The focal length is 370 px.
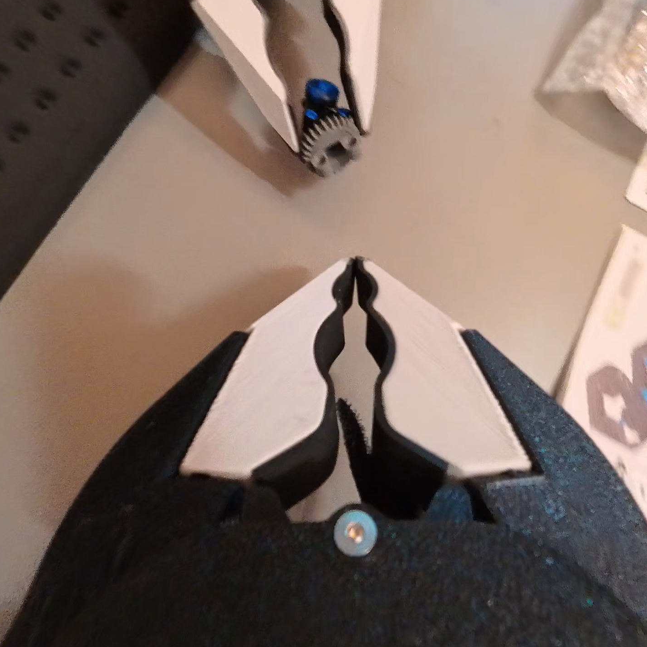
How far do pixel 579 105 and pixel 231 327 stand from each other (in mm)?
257

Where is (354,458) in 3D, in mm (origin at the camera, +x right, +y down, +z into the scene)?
(17, 67, 190)

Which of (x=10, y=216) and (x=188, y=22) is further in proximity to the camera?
(x=188, y=22)

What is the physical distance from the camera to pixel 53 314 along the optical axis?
200 mm

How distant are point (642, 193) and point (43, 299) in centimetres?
34.7

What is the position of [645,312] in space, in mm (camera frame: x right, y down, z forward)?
(187, -6, 195)

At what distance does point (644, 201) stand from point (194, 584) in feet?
0.94

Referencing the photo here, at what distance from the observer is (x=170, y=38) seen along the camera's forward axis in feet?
0.68

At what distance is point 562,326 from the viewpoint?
0.20 m

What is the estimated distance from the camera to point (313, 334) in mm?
95

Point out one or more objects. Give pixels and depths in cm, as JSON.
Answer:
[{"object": "gear", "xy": [333, 151], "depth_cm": 16.8}]

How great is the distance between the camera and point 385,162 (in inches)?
8.26

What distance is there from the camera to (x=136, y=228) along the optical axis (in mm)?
205

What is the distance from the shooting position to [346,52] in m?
0.14

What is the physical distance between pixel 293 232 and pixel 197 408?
0.14 meters

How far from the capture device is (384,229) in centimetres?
20.5

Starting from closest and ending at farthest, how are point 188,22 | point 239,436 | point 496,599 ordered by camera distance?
point 496,599 → point 239,436 → point 188,22

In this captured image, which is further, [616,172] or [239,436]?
[616,172]
